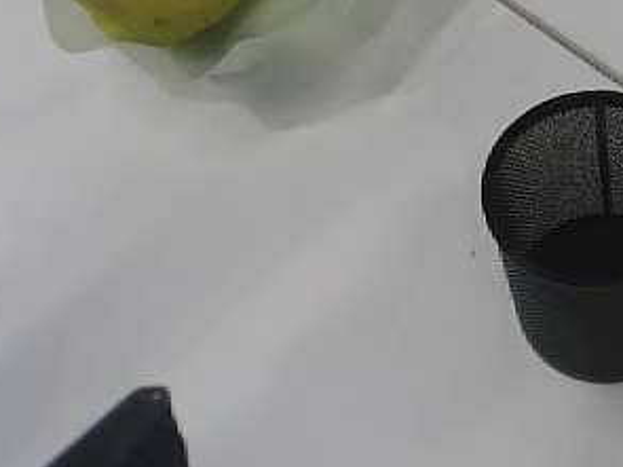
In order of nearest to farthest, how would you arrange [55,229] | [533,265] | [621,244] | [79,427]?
[533,265] → [621,244] → [79,427] → [55,229]

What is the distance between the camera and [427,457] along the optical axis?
1.465 ft

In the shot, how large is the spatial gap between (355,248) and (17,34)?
27.5cm

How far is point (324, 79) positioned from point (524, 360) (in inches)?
7.83

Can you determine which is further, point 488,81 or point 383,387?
point 488,81

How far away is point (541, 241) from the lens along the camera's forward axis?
0.465 metres

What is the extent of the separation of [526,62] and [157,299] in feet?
0.730

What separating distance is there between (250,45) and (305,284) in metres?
0.120

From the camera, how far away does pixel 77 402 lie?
0.512 m

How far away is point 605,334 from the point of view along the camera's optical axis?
1.276 ft

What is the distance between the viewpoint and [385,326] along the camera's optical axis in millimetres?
482

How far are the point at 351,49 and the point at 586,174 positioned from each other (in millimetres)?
181

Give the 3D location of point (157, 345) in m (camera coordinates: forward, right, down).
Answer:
(0.514, -0.073, 0.053)

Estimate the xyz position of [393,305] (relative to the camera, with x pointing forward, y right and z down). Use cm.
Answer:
(48.6, 3.8, 3.4)

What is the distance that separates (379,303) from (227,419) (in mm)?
86

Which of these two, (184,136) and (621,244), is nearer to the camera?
(621,244)

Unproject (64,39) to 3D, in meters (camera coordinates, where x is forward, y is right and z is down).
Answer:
(0.563, -0.128, -0.102)

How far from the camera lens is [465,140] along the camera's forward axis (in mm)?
517

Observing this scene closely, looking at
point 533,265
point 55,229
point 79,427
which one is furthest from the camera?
point 55,229

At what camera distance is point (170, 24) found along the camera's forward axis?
0.561 meters

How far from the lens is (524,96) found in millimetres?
520

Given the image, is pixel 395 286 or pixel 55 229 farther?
pixel 55 229

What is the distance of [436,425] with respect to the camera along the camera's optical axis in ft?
1.483
